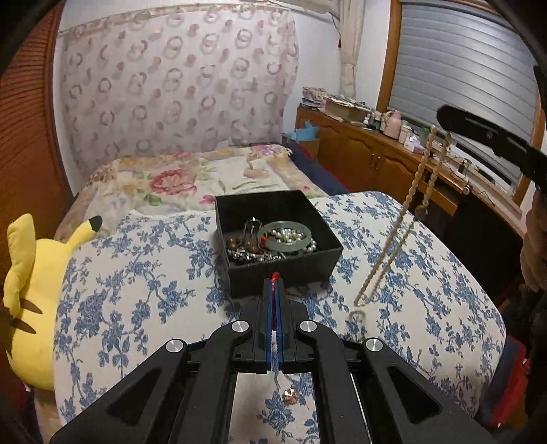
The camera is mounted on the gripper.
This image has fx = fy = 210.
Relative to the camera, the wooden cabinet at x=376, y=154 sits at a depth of 133.5 cm.
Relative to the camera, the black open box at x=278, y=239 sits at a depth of 27.3 cm.
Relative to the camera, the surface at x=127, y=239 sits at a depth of 26.7 cm.
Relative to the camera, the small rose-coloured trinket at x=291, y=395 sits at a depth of 14.7 cm.
